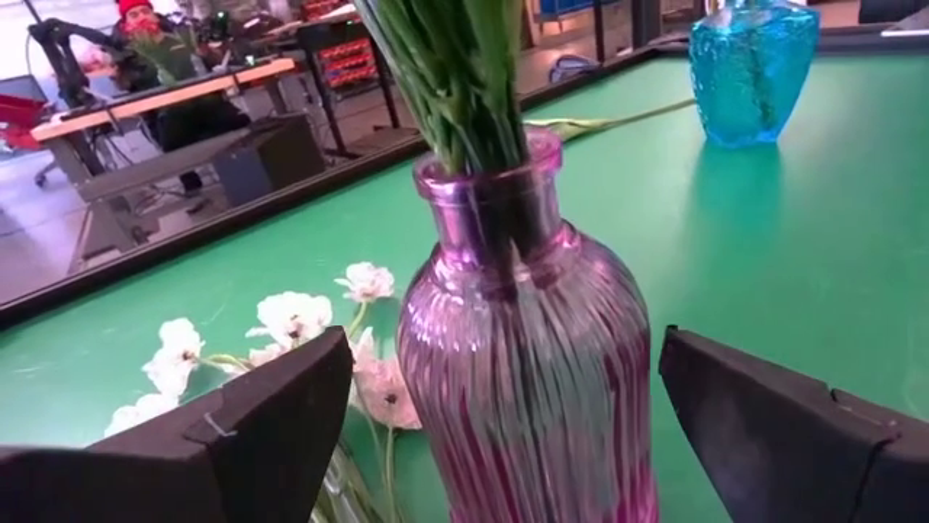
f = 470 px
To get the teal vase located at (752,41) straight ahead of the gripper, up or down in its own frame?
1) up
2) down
1)
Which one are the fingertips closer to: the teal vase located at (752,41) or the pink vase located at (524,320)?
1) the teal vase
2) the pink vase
2)
